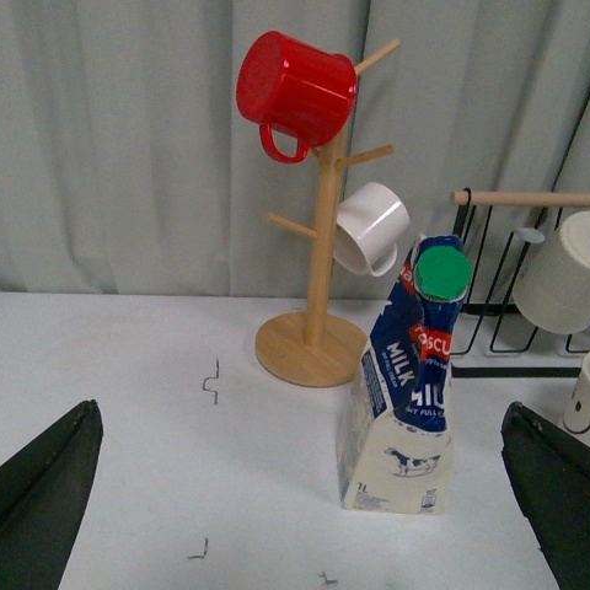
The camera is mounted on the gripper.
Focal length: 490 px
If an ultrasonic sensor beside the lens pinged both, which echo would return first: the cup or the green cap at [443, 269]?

The green cap

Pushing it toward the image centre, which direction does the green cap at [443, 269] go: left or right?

Left

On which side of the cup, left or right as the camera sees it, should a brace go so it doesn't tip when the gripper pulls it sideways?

Left

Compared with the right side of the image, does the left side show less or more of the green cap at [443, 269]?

Less

